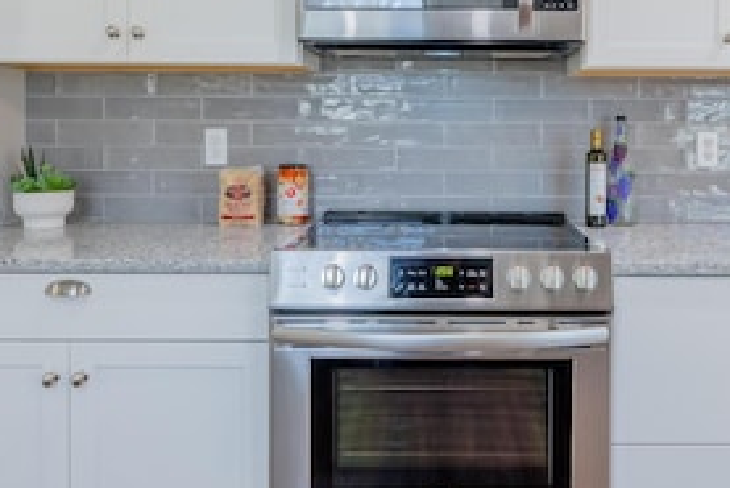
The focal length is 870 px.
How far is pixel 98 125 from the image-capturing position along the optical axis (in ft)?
8.51

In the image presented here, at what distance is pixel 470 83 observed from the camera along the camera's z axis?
2492mm

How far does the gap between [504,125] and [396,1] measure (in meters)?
0.57

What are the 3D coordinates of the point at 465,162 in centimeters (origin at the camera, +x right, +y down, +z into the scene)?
(30, -24, 252)

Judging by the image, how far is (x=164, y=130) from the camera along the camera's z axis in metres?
2.59

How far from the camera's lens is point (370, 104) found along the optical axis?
2.53 meters

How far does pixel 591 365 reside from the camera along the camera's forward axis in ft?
6.22

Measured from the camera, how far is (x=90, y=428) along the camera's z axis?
204cm

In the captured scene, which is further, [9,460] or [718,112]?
[718,112]

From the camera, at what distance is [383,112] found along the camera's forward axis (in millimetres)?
2533

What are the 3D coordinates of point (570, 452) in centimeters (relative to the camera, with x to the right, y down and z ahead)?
(45, 44, 193)

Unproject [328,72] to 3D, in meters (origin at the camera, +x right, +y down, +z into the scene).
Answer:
(-0.11, -0.51, 2.53)

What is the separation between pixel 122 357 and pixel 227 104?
0.87 meters

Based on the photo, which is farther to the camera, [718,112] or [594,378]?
[718,112]

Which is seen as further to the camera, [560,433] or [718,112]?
[718,112]

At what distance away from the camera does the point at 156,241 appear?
2218mm

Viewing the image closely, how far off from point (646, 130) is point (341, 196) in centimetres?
92

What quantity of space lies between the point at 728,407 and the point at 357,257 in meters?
0.90

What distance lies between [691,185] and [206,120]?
1444 millimetres

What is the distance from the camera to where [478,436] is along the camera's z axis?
1.96 m

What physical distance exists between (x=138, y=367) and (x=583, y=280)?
100 centimetres
